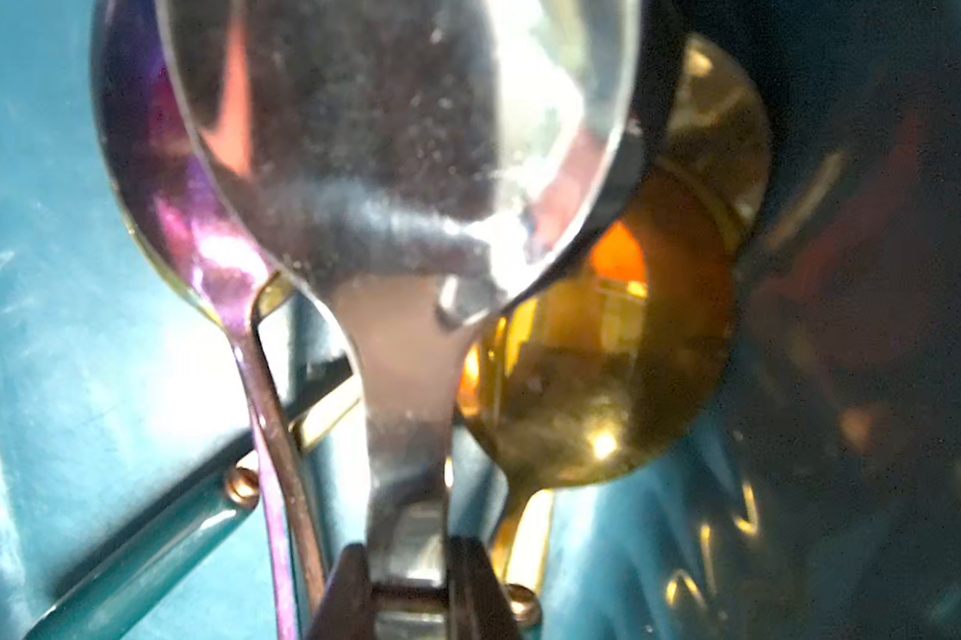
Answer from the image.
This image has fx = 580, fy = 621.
Question: In top-left-origin pixel coordinates, is the y of the gold spoon at pixel <623, 367> minus the y of the purple spoon at pixel <145, 145> positive or negative?
Answer: positive

Question: The gripper is over the gold spoon at pixel <623, 367> and must go to the silver spoon at pixel <398, 55>. Which way across the image should it move, left or right?
Answer: left

Question: Which is horizontally closer to the left edge of the image, the purple spoon at pixel <145, 145> or the silver spoon at pixel <398, 55>?
Answer: the purple spoon

